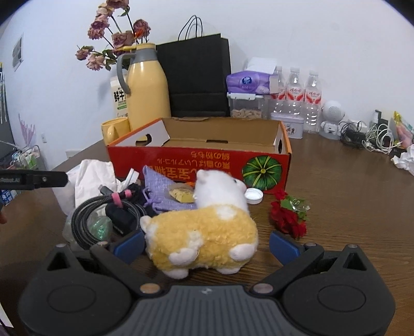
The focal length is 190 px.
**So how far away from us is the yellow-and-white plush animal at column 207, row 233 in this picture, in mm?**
Approximately 155 millimeters.

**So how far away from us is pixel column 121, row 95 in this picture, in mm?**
Approximately 605 millimeters.

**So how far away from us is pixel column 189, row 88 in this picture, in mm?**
Approximately 586 millimeters.

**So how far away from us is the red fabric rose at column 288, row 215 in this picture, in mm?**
Approximately 199 millimeters.

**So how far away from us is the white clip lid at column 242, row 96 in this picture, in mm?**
Approximately 515 millimeters.

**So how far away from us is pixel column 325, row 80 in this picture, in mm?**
Approximately 504 millimeters.

